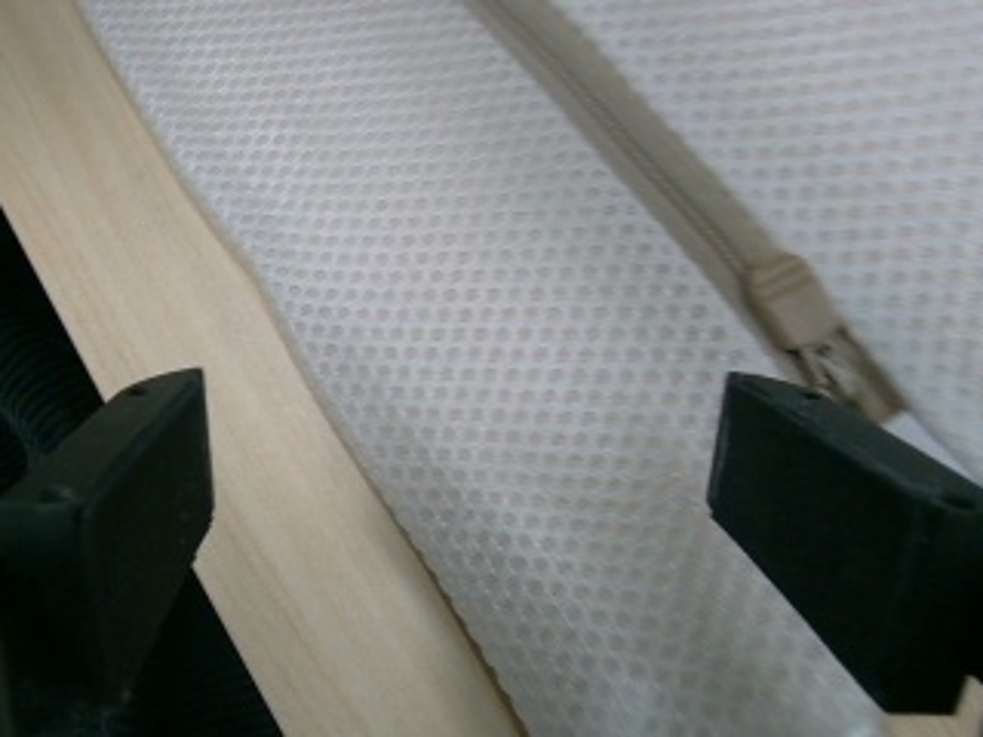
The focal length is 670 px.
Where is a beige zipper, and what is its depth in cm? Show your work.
Position in the image: (766, 280)
Endpoints: (664, 222), (715, 178)
Size in the image = √((715 - 664)² + (222 - 178)²) = 67 px
True size ≈ 1.3 cm
Distance = focal length × true size / size in the image = 670 × 1.3 / 67 = 13.0 cm
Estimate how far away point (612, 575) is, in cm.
12.4
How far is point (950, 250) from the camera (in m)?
0.12
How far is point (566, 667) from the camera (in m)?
0.12
